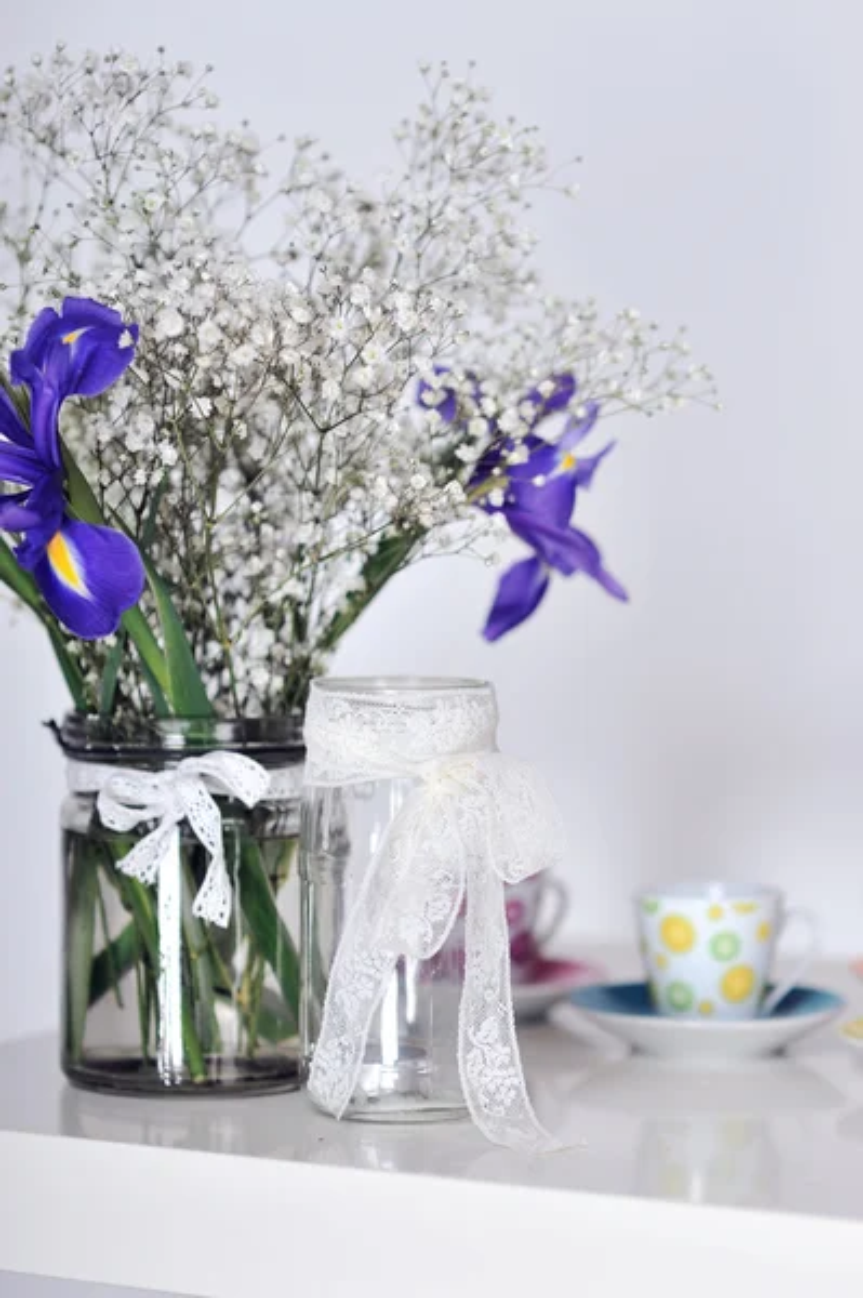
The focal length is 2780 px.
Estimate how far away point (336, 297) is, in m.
1.040
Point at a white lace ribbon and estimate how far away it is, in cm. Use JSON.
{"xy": [431, 888], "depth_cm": 101.4}
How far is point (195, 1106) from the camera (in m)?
1.061
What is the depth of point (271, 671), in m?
1.106
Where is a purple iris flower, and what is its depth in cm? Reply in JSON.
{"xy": [543, 509], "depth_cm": 113.3}
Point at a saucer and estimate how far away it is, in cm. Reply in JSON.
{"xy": [699, 1032], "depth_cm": 114.2}
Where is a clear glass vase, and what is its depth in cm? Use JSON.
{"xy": [327, 905], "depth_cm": 104.8}
